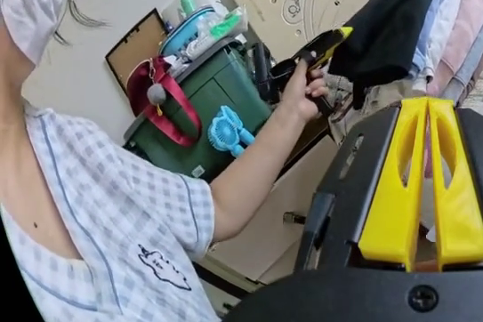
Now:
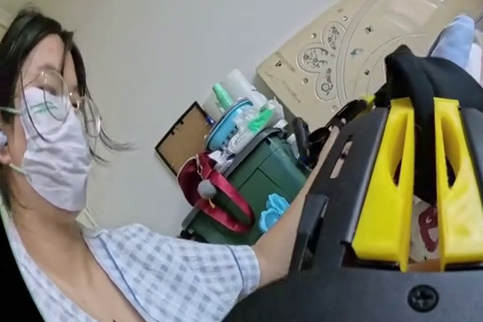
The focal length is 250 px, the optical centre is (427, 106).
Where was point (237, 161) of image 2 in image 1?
[193, 67]
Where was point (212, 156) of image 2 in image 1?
[167, 59]
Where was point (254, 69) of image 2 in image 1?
out of view
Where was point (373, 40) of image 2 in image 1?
out of view
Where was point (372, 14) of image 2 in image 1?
out of view
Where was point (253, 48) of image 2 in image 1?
out of view
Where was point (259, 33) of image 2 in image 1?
out of view
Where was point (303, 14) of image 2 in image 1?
out of view
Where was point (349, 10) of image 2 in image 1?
out of view
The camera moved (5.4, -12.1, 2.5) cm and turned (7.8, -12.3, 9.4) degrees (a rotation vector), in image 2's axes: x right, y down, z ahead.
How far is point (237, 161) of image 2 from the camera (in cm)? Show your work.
In image 1: (193, 67)
Lens distortion: too large to triangulate
Depth by eye ≈ 76.6 cm
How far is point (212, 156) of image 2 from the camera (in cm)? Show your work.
In image 1: (167, 59)
Lens distortion: too large to triangulate
Depth by eye ≈ 73.6 cm
